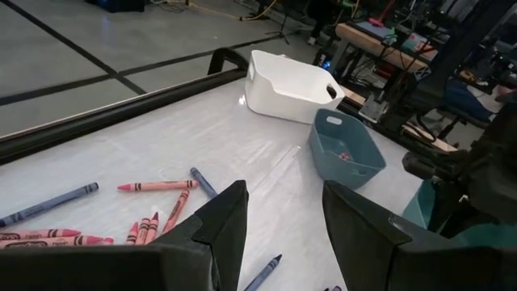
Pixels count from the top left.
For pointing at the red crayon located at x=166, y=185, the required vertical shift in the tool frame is down.
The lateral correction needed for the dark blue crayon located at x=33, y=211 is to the left.
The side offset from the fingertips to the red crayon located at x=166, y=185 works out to 4.9 inches to the left.
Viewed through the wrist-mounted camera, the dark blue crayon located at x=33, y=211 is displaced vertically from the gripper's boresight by 3.3 inches down.
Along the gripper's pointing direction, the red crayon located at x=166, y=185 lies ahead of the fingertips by 7.2 inches.
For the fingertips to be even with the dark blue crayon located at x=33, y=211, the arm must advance 4.3 inches.
